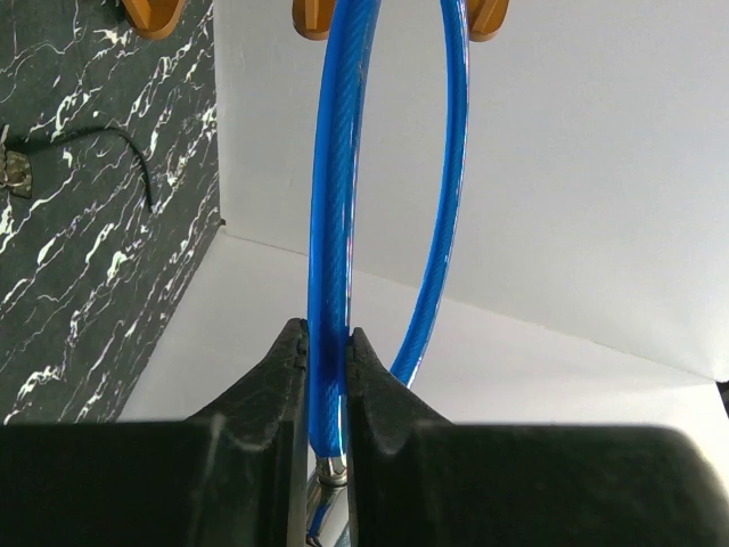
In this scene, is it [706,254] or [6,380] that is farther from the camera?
[706,254]

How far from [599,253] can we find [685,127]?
22.9 cm

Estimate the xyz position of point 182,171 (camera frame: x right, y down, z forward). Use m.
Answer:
(-0.237, -0.133, 0.630)

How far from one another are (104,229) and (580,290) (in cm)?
73.2

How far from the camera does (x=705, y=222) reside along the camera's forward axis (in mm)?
706

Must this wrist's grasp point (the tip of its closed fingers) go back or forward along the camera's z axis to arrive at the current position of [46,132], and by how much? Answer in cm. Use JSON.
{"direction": "forward", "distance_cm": 19.8}

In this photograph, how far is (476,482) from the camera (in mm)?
32

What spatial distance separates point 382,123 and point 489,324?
1.408ft

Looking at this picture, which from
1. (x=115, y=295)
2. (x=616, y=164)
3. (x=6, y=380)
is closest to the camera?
(x=6, y=380)

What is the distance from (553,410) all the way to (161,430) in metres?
0.900

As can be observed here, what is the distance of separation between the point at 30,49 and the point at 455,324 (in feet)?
2.445

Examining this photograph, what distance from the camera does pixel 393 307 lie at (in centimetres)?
90.8

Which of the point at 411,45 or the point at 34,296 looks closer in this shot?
the point at 34,296

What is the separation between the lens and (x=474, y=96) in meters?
0.622

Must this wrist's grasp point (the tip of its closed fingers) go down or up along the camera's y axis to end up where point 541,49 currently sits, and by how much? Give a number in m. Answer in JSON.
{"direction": "up", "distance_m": 0.271}

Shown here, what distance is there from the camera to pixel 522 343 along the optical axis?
907 millimetres

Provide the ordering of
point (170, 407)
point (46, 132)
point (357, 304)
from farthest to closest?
point (357, 304) → point (170, 407) → point (46, 132)

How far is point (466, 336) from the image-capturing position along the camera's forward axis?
2.926ft

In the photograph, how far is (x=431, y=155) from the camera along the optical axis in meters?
0.717

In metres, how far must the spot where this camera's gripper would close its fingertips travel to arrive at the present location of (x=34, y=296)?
0.355

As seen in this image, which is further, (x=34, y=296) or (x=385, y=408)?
(x=34, y=296)

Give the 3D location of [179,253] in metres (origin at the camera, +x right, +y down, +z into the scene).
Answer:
(-0.271, -0.029, 0.705)

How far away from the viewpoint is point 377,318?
2.908 feet

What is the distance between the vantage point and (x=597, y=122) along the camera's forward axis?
62.0cm

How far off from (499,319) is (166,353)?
0.587 m

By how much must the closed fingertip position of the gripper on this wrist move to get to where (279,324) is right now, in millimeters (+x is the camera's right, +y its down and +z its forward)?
(-134, 68, 688)

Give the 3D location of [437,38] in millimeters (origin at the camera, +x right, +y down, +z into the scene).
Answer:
(86, -278, 588)
